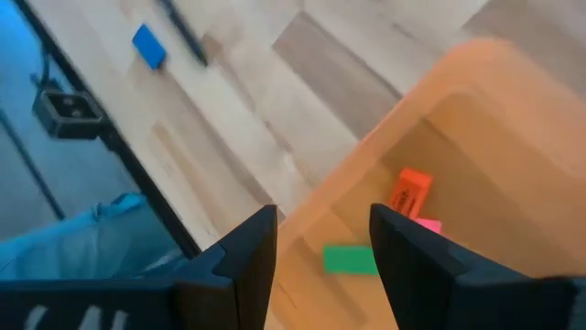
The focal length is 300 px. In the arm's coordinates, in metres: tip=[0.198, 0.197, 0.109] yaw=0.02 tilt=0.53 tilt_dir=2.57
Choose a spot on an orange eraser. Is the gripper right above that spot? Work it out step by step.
Orange eraser: pixel (412, 187)
Where the gripper would land: (385, 180)
Offset right in the image ~ 0.020 m
Offset up in the image ~ -0.002 m
Image right, in the arm's axes = (cos(yaw), sin(yaw)) = (cos(0.02), sin(0.02)) = (1.000, 0.020)
Image up, in the arm's axes = (-sin(yaw), cos(yaw)) = (-0.020, 1.000)
Move = offset right * image right + offset up * image up = 0.020 * (1.000, 0.020) + (-0.002) * (-0.020, 1.000) = (0.020, -0.002) m
New position = tip + move = (0.198, 0.197) + (0.020, -0.002) = (0.218, 0.195) m
Length of the move = sqrt(0.020**2 + (-0.002)**2) = 0.02010 m
Lined up (within 0.02 m)? 0.02010 >= 0.02, so no
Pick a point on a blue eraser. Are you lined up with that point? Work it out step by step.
Blue eraser: pixel (149, 47)
Where the gripper would land: (385, 180)
Offset right in the image ~ -0.230 m
Offset up in the image ~ 0.122 m
Image right, in the arm's axes = (cos(yaw), sin(yaw)) = (cos(0.02), sin(0.02)) = (1.000, 0.020)
Image up, in the arm's axes = (-sin(yaw), cos(yaw)) = (-0.020, 1.000)
Move = offset right * image right + offset up * image up = -0.230 * (1.000, 0.020) + 0.122 * (-0.020, 1.000) = (-0.232, 0.117) m
New position = tip + move = (0.198, 0.197) + (-0.232, 0.117) = (-0.034, 0.314) m
Length of the move = sqrt((-0.232)**2 + 0.117**2) = 0.260 m
Lined up (within 0.02 m)? 0.260 >= 0.02, so no
